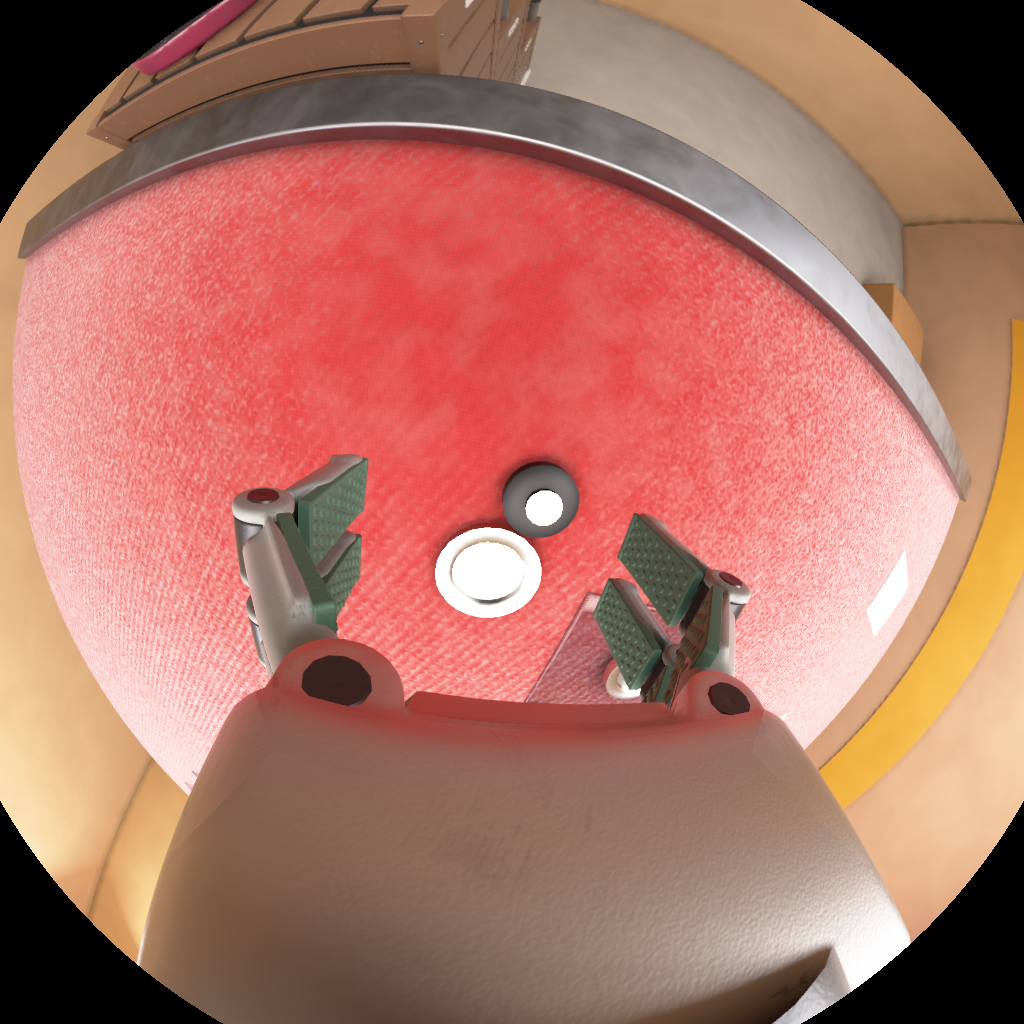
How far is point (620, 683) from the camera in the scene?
433mm

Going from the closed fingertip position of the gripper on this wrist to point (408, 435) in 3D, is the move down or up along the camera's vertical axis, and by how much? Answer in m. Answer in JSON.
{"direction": "up", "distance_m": 0.082}

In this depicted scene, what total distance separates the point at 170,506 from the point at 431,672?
394mm

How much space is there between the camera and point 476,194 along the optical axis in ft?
0.71

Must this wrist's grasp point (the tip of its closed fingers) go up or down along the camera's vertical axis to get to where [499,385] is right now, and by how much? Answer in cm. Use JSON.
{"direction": "up", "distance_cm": 12.3}

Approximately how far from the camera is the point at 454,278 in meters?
0.25

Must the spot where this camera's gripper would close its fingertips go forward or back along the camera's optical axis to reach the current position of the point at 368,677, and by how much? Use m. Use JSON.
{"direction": "back", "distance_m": 0.093}

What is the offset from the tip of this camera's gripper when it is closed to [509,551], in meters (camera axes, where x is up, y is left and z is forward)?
(-0.023, -0.004, 0.217)

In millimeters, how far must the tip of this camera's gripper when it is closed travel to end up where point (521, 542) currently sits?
204

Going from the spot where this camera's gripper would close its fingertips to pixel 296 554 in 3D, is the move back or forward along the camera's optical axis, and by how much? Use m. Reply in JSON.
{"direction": "back", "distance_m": 0.073}

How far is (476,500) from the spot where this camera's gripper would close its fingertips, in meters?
0.20

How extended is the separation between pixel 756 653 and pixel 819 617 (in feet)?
0.56

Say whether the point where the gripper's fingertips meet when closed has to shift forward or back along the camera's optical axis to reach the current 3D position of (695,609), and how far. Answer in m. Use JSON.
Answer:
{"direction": "back", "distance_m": 0.036}

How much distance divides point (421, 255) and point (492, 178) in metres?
0.10

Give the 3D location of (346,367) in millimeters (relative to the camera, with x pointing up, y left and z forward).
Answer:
(125, 143, 267)

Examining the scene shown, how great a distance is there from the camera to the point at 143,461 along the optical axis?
0.26m

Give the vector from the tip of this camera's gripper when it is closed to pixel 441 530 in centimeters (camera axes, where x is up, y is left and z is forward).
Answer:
(-0.2, 6.1, 20.5)

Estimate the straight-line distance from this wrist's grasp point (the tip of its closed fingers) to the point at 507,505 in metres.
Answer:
0.18

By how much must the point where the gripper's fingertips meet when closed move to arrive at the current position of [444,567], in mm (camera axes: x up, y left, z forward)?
(-38, 58, 206)

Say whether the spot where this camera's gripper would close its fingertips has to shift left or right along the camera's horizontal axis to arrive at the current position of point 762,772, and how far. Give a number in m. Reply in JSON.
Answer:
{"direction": "right", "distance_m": 0.038}
